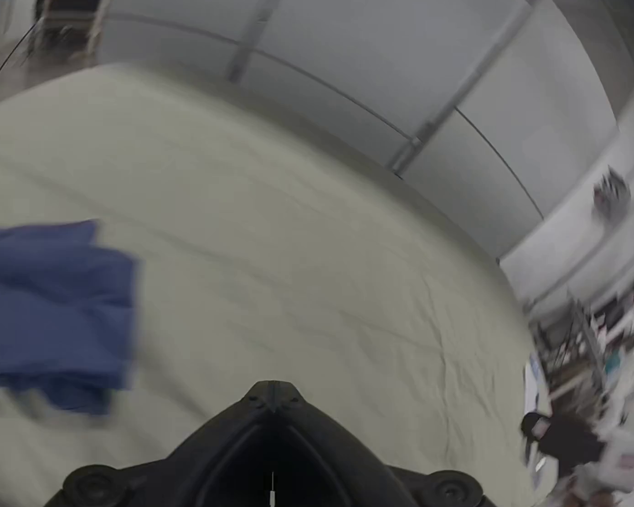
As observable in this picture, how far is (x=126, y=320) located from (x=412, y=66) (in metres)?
1.445

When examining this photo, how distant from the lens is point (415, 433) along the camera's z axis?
0.956 ft

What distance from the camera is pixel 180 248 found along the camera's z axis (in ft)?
0.901

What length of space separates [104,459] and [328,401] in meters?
0.234

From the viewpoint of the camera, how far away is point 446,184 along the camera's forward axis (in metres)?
1.407

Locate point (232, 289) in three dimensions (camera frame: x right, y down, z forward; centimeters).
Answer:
(-9.6, 4.1, 28.1)

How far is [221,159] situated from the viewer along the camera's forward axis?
0.430 metres

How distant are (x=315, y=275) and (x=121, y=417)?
11.65 inches

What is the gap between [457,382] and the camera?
407 millimetres

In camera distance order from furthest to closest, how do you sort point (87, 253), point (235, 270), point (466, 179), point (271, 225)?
point (466, 179)
point (271, 225)
point (235, 270)
point (87, 253)

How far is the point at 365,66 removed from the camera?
1048 millimetres

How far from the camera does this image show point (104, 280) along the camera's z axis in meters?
0.175

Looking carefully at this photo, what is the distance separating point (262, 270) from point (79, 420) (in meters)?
0.263

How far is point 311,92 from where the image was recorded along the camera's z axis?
1.156m

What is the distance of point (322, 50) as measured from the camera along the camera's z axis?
1008 mm

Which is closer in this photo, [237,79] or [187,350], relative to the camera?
[187,350]

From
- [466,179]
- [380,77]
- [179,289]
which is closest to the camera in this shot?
[179,289]

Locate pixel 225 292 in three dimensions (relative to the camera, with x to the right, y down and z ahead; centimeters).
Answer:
(-10.1, 4.4, 27.4)

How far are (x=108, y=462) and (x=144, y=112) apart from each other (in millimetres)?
586

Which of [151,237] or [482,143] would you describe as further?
[482,143]

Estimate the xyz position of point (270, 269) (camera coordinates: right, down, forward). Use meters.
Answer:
(-0.060, 0.021, 0.330)

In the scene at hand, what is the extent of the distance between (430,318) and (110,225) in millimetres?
547
